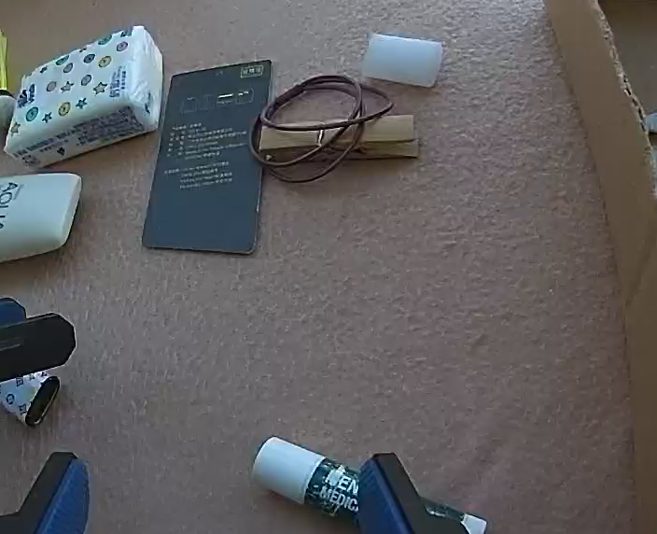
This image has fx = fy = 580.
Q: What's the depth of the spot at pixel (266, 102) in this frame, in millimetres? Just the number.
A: 238
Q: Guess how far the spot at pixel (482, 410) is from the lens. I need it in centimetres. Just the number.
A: 17
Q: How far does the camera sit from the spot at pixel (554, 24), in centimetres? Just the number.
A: 21
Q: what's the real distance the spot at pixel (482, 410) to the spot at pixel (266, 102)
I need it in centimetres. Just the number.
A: 15
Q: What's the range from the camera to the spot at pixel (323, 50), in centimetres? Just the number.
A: 24
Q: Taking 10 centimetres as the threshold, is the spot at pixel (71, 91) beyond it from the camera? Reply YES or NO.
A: YES
